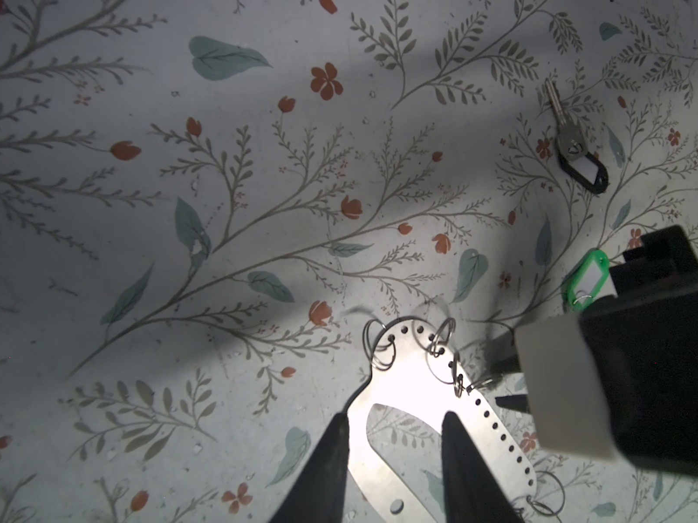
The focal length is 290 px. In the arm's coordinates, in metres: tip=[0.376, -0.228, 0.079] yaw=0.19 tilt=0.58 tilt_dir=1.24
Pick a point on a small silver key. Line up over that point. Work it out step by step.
Small silver key: pixel (572, 146)
Going straight down, the gripper lands at: (352, 368)
Offset right in the picture ~ 0.149 m
Offset up in the picture ~ 0.127 m
Picture right, in the arm's axes = (cos(yaw), sin(yaw)) = (cos(0.19), sin(0.19)) = (0.982, 0.189)
Picture up, in the arm's axes = (-sin(yaw), cos(yaw)) = (-0.189, 0.982)
Move = offset right * picture right + offset up * picture up = 0.149 * (0.982, 0.189) + 0.127 * (-0.189, 0.982) = (0.122, 0.153) m
New position = tip + move = (0.376, -0.228) + (0.122, 0.153) = (0.498, -0.075) m
Length of the move = sqrt(0.122**2 + 0.153**2) = 0.196 m
Lined up already (within 0.02 m)? 0.196 >= 0.02, so no
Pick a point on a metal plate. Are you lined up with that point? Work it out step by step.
Metal plate: pixel (408, 387)
Going straight down, the gripper lands at: (352, 368)
Offset right in the picture ~ 0.032 m
Offset up in the picture ~ -0.012 m
Picture right, in the arm's axes = (cos(yaw), sin(yaw)) = (cos(0.19), sin(0.19)) = (0.982, 0.189)
Picture up, in the arm's axes = (-sin(yaw), cos(yaw)) = (-0.189, 0.982)
Move = offset right * picture right + offset up * picture up = 0.032 * (0.982, 0.189) + (-0.012) * (-0.189, 0.982) = (0.034, -0.006) m
New position = tip + move = (0.376, -0.228) + (0.034, -0.006) = (0.410, -0.234) m
Length of the move = sqrt(0.034**2 + (-0.006)**2) = 0.035 m
Lined up (within 0.02 m)? 0.035 >= 0.02, so no
